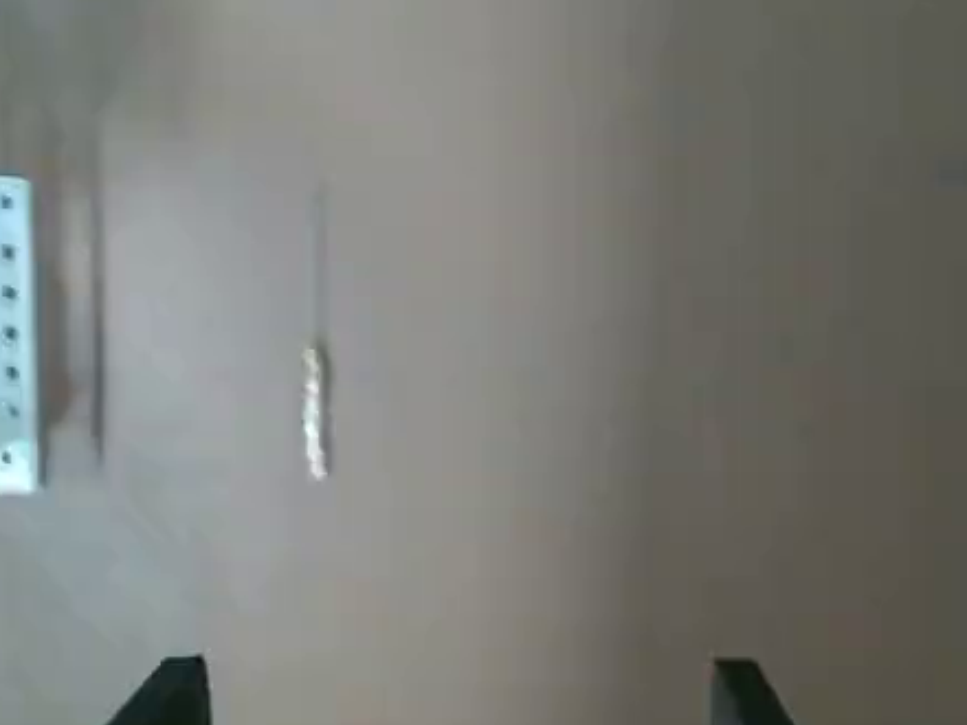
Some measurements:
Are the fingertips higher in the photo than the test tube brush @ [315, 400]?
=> No.
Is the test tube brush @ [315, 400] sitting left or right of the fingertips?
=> Left.
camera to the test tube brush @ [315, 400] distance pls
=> About 578 mm.
